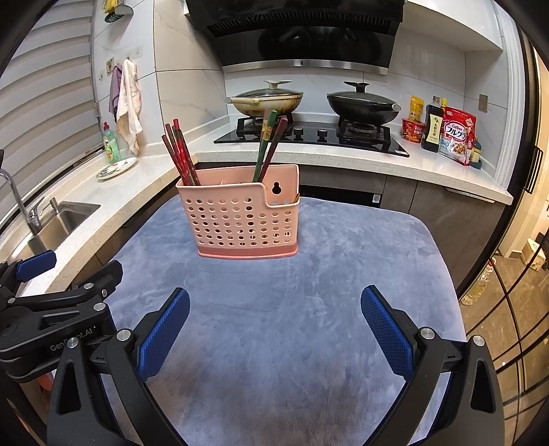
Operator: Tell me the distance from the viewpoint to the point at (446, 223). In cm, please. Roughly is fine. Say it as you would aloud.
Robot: sixty-five centimetres
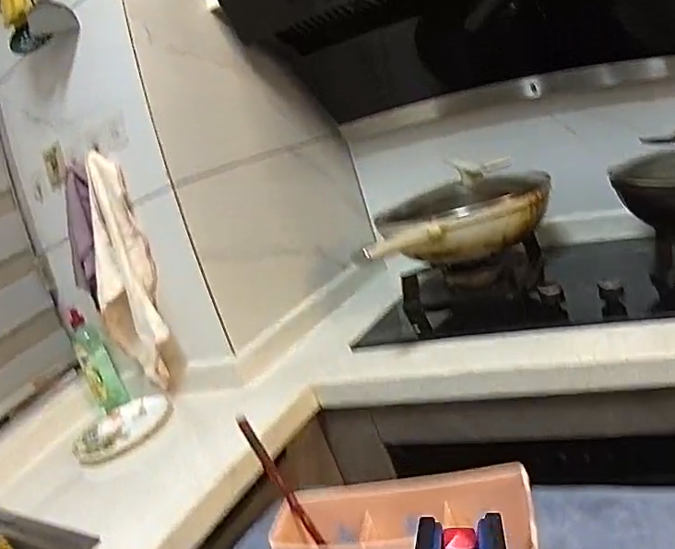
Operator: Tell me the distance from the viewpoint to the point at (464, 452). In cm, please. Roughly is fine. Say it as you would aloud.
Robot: eighty-one centimetres
